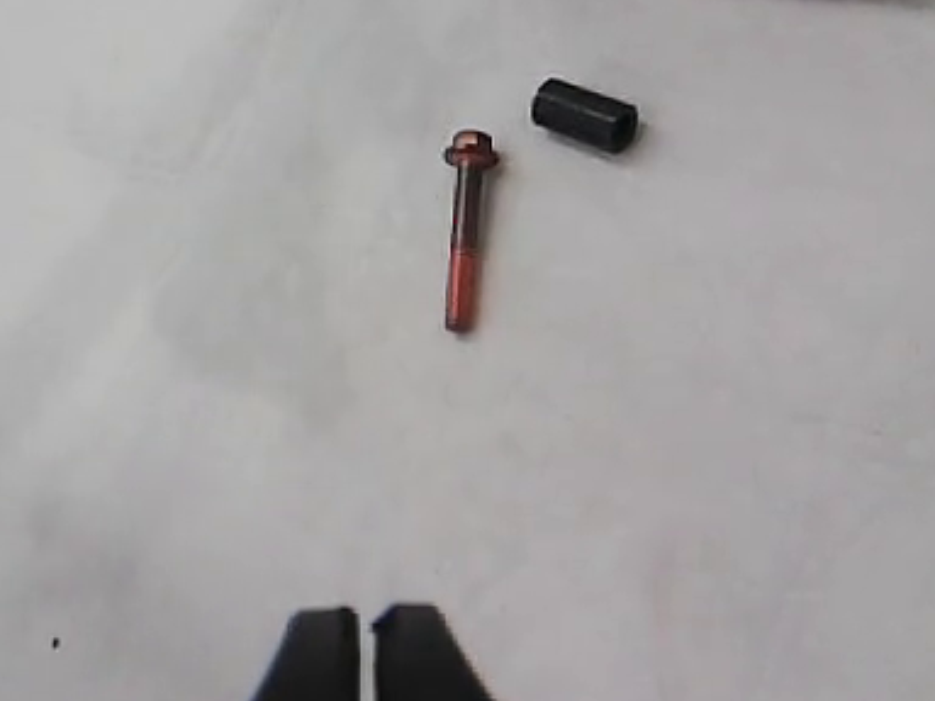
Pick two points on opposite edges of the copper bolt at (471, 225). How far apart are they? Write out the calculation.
True size ≈ 7.2 cm
Opposite edges: (471, 130), (471, 329)
Size in the image = 329 - 130 = 199 px
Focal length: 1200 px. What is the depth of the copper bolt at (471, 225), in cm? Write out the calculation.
Distance = focal length * true size / size in the image = 1200 * 7.2 / 199 = 43.4 cm
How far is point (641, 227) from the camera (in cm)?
40.2
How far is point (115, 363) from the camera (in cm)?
49.6
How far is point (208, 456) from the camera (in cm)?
45.6
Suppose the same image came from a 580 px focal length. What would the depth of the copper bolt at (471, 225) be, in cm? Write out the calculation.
Distance = focal length * true size / size in the image = 580 * 7.2 / 199 = 21.0 cm
